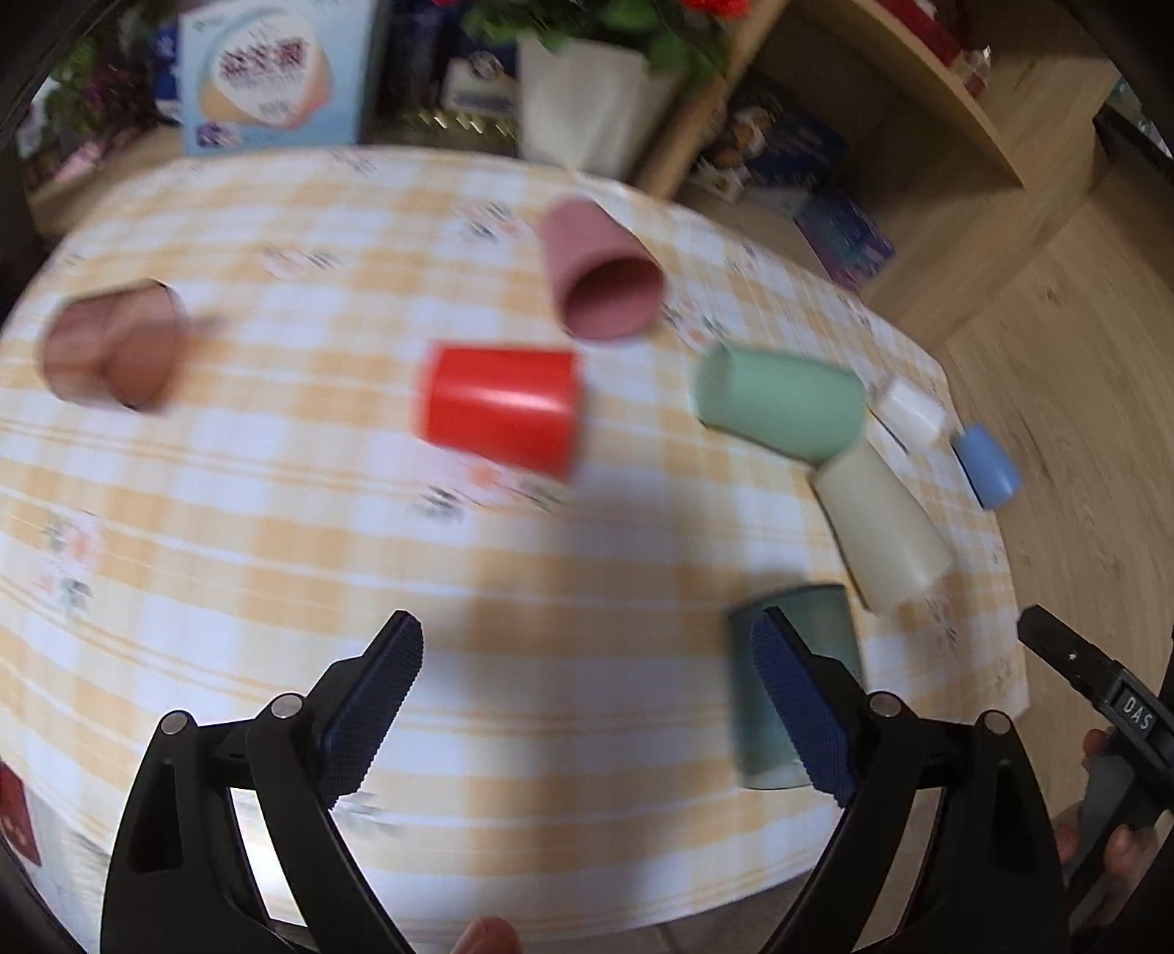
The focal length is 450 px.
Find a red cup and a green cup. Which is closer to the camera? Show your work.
Red cup: pixel (507, 405), depth ≈ 18.2 cm
Green cup: pixel (797, 405), depth ≈ 25.3 cm
Depths: 18.2 < 25.3
Closer to the camera: red cup
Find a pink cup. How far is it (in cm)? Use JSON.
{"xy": [605, 279], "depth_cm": 29.8}
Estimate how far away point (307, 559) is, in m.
0.17
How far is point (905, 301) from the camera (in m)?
0.51
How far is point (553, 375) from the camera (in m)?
0.18
